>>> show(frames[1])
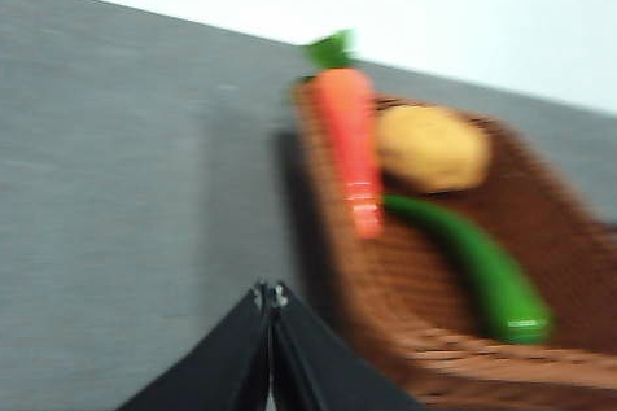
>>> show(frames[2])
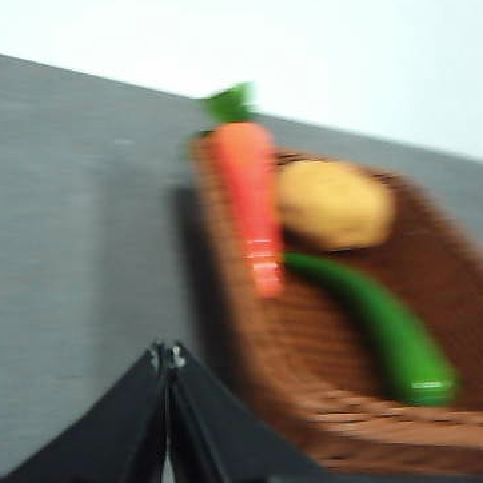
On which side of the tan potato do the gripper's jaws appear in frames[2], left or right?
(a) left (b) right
a
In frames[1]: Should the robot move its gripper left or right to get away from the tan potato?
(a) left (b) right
a
